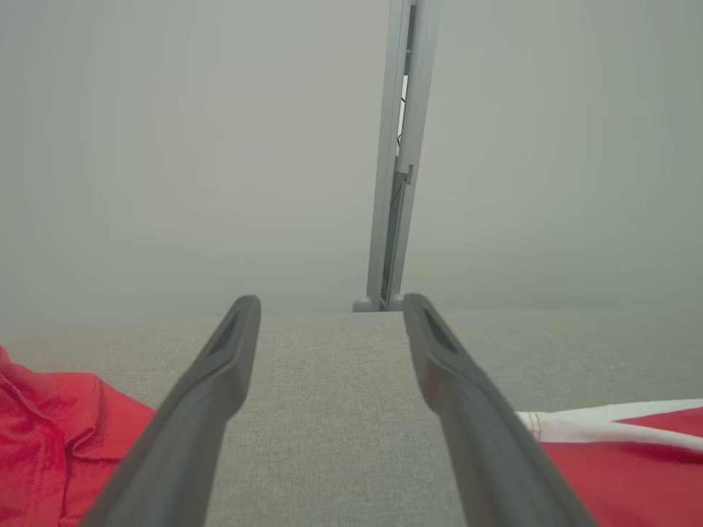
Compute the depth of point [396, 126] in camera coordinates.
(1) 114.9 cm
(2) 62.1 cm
2

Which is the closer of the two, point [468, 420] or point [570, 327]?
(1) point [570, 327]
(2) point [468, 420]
2

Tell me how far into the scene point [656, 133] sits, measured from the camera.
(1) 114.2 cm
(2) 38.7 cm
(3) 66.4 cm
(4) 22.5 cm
3

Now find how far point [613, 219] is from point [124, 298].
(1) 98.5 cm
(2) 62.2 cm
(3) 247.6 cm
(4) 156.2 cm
1

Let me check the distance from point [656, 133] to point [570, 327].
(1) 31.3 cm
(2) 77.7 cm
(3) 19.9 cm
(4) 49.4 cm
4

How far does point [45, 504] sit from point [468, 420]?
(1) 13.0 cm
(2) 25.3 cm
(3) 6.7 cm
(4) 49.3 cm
2

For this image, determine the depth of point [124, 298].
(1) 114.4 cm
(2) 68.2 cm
2

